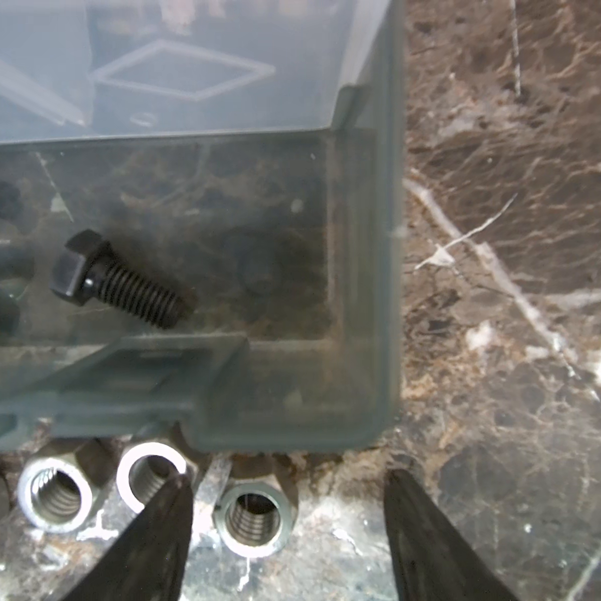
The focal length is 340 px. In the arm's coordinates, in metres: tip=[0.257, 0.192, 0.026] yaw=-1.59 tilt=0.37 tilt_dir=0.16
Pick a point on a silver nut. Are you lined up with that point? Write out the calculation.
Silver nut: at (251, 515)
Where the gripper would land: (288, 469)
Offset right in the image ≈ -0.013 m
Offset up in the image ≈ -0.018 m
Image right, in the arm's axes = (cos(yaw), sin(yaw)) = (cos(-1.59), sin(-1.59)) = (-0.019, -1.000)
Image up, in the arm's axes = (-sin(yaw), cos(yaw)) = (1.000, -0.019)
Move = offset right × image right + offset up × image up = -0.013 × (-0.019, -1.000) + (-0.018) × (1.000, -0.019) = (-0.018, 0.013) m
New position = tip + move = (0.257, 0.192) + (-0.018, 0.013) = (0.239, 0.205) m
Length of the move = √((-0.018)² + 0.013²) = 0.022 m
Lined up (within 0.02 m)? 0.022 ≥ 0.02, so no
